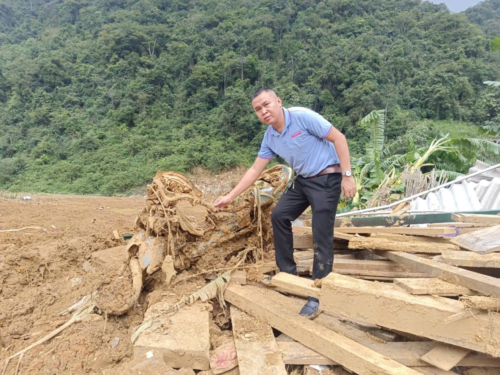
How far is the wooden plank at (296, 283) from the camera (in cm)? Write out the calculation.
Endpoints: (271, 279), (320, 291)
Actual span ≈ 35.7 cm
Apparent span = sqrt((320 - 271)^2 + (291 - 279)^2) = 50 px
Focal length ≈ 310 px
Distance from the camera = focal length * actual span / apparent span = 310 * 35.7 / 50 = 221.3 cm
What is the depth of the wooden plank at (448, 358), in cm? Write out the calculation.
Endpoints: (420, 358), (469, 351)
Actual span ≈ 26.6 cm
Apparent span = sqrt((469 - 420)^2 + (358 - 351)^2) = 49 px
Distance from the camera = focal length * actual span / apparent span = 310 * 26.6 / 49 = 168.3 cm
